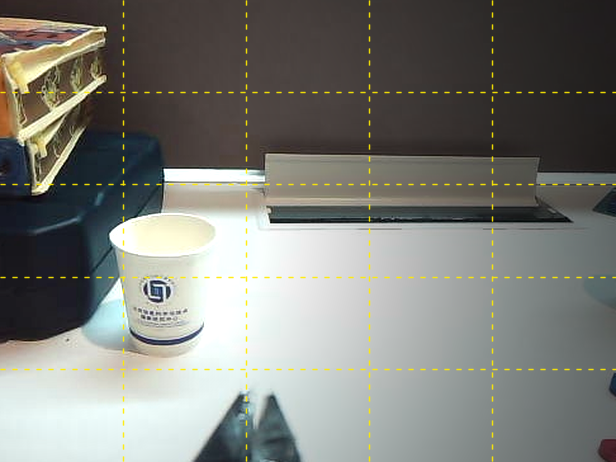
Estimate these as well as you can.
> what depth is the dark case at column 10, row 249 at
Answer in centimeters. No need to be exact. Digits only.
40
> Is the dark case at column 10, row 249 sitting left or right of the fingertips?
left
